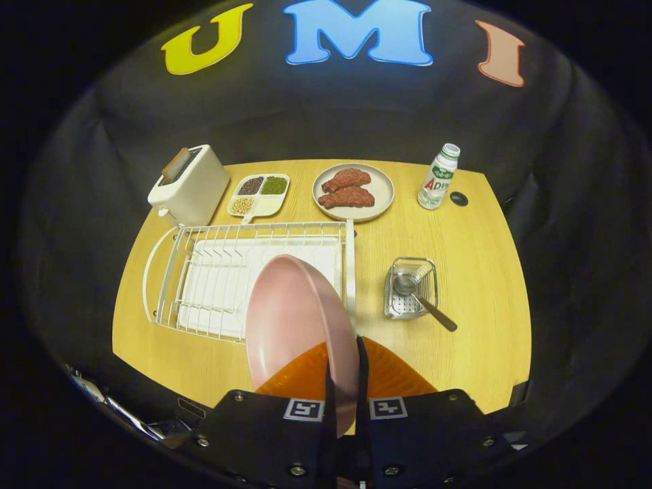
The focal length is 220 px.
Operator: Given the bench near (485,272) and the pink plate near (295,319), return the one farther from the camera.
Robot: bench
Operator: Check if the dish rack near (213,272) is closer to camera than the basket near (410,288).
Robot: No
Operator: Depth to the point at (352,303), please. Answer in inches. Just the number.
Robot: 11.2
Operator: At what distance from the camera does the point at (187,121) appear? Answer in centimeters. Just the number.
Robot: 49.0
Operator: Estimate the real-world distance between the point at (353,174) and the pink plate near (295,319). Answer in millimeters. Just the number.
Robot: 478
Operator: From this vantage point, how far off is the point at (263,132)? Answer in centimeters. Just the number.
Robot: 57.4
